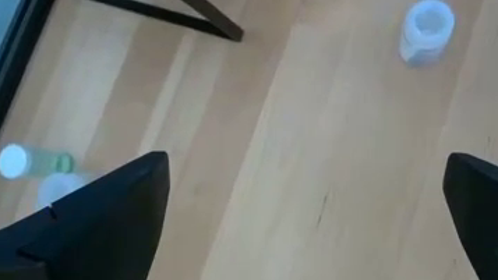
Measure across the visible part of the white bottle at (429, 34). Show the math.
Physical size ≈ 3.1 cm
Opposite edges: (404, 26), (447, 40)
Apparent size = √((447 − 404)² + (40 − 26)²) = 45 px
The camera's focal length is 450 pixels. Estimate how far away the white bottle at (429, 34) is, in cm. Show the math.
Depth = focal length × physical size ÷ apparent size = 450 × 3.1 ÷ 45 = 31.0 cm
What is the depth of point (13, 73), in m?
0.437
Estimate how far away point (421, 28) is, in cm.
31.9
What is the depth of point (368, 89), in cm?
36.5
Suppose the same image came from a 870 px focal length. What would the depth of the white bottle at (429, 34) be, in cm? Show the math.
Depth = focal length × physical size ÷ apparent size = 870 × 3.1 ÷ 45 = 59.9 cm
